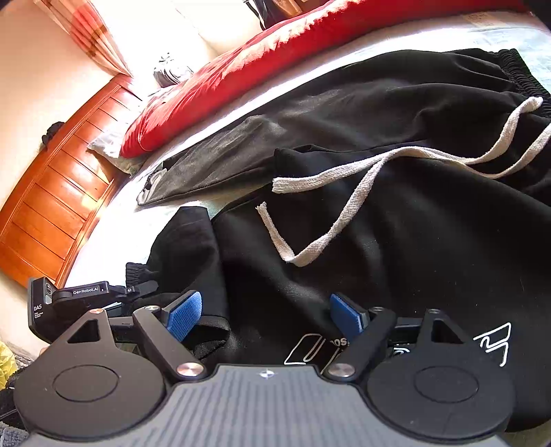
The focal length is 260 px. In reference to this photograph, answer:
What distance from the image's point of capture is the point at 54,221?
1.009m

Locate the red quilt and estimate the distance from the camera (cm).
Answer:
(276, 52), 54.4 cm

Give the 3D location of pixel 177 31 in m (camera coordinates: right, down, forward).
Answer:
(-0.891, -2.030, 1.803)

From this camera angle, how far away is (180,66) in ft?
5.407

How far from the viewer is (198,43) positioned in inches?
78.62

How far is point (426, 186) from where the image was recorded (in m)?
0.150

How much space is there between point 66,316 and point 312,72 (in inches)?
23.98

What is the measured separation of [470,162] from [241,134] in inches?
16.35

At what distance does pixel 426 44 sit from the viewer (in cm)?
27.9

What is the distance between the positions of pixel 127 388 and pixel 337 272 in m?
0.149

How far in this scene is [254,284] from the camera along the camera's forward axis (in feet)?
0.686

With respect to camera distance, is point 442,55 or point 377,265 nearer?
point 377,265

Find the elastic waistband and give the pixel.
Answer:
(520, 72)

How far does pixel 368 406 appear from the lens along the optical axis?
45 mm

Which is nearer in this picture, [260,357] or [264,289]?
[260,357]

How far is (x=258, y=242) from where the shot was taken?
237 millimetres

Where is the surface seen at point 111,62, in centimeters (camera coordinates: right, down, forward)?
(-109.7, -122.6, 123.0)

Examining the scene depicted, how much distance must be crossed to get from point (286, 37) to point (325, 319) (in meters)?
0.680

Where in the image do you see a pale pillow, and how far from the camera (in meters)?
(110,144), 1.181 meters

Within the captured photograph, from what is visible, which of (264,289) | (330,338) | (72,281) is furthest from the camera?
(72,281)

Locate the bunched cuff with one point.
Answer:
(138, 272)

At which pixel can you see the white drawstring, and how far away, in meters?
(352, 206), 0.168 meters

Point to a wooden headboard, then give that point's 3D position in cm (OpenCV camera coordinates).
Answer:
(59, 193), at (-113.4, -23.8, 103.7)
